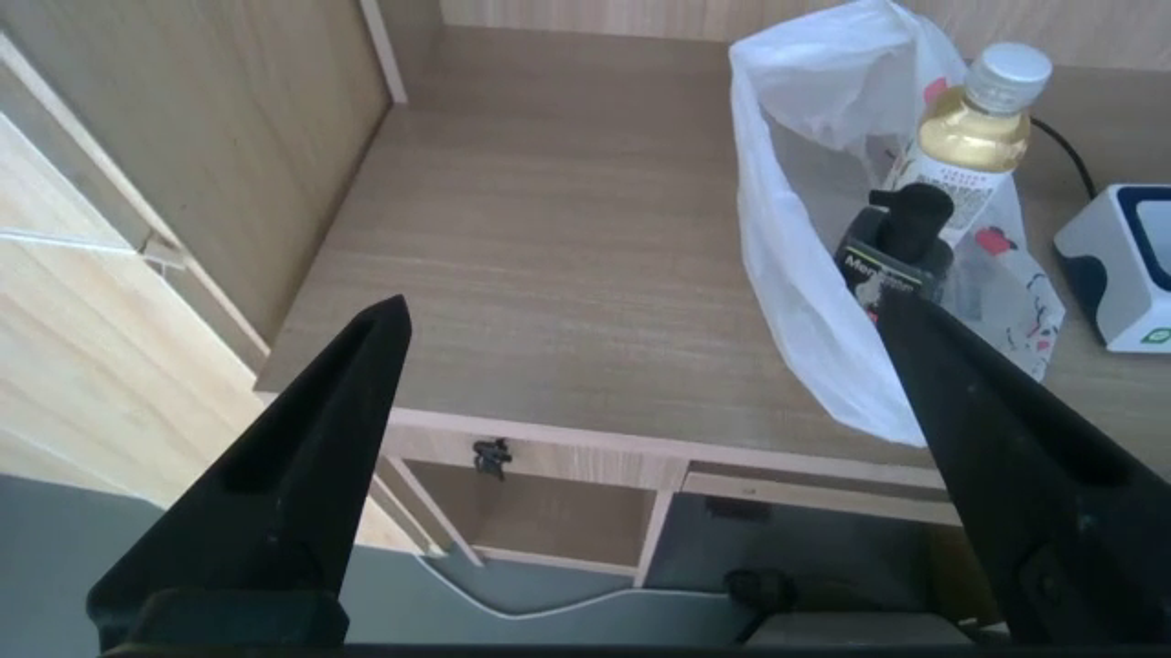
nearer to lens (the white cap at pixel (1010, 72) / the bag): the white cap
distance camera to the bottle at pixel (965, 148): 36 centimetres
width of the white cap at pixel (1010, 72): 4 centimetres
